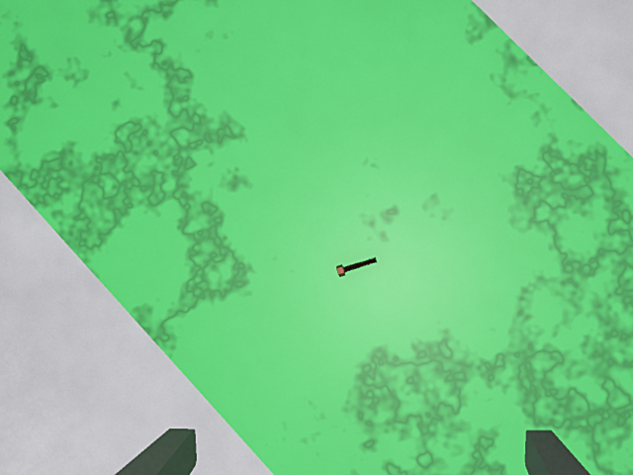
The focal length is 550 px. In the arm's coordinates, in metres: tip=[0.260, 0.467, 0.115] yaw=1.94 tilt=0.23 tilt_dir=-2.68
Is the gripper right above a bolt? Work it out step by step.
Bolt: at (354, 266)
Going straight down, the gripper lands at: (388, 357)
Gap right in the picture ≈ -0.021 m
Gap up in the picture ≈ 0.054 m
Picture right, in the arm's axes = (cos(yaw), sin(yaw)) = (cos(1.94), sin(1.94)) = (-0.361, 0.933)
Picture up, in the arm's axes = (-sin(yaw), cos(yaw)) = (-0.933, -0.361)
Move = gap right × picture right + gap up × picture up = -0.021 × (-0.361, 0.933) + 0.054 × (-0.933, -0.361) = (-0.043, -0.039) m
New position = tip + move = (0.260, 0.467) + (-0.043, -0.039) = (0.217, 0.428) m
Distance to move = √((-0.043)² + (-0.039)²) = 0.058 m
Lined up (within 0.02 m)? 0.058 ≥ 0.02, so no
